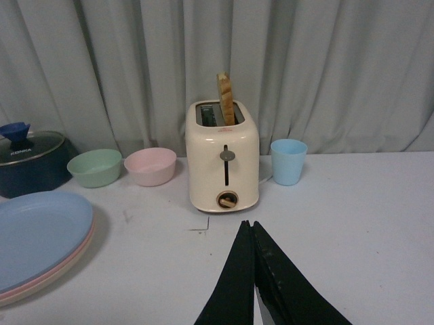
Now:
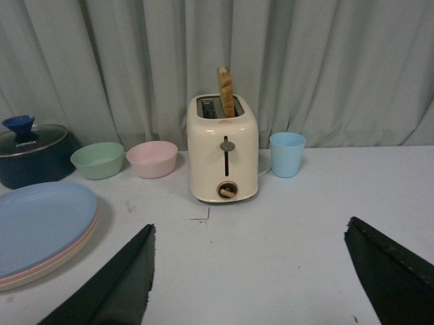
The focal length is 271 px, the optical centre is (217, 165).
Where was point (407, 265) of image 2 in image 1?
on the gripper
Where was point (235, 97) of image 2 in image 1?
[235, 103]
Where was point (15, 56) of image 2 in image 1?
[11, 62]
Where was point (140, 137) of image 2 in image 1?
[138, 144]
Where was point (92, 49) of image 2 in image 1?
[89, 54]
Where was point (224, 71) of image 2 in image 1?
[224, 77]
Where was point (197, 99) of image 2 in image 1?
[196, 105]
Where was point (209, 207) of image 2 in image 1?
[208, 217]
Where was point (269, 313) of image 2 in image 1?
out of view
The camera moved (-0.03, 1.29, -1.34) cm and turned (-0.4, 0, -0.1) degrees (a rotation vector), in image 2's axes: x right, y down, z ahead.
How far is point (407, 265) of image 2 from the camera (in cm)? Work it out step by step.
Same point in image 1: it moves with the camera, so can't triangulate
Depth ≈ 7.2 cm
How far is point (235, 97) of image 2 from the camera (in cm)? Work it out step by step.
Same point in image 1: (235, 103)
Lens distortion: small
Corrected for the turn = (235, 103) rotated by (0.4, 0, 0.1) degrees = (235, 101)
Shift in y = 101 - 97 = 4 px, too small to triangulate
Depth ≈ 60.8 cm
